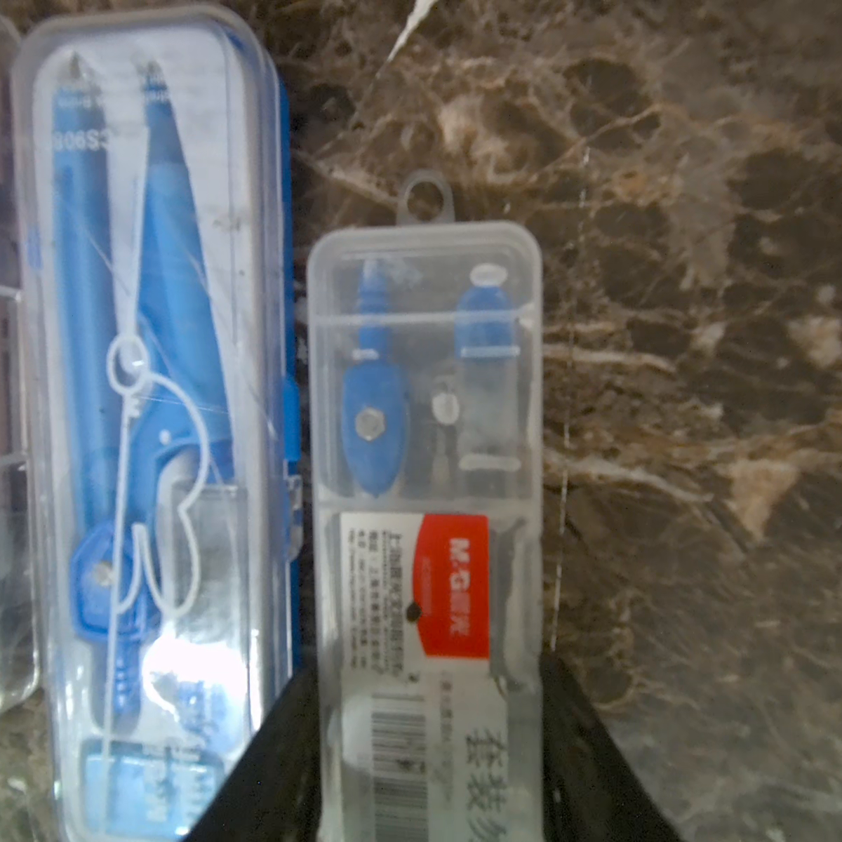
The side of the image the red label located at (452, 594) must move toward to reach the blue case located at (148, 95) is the left.
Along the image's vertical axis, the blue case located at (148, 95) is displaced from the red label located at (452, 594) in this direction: up.
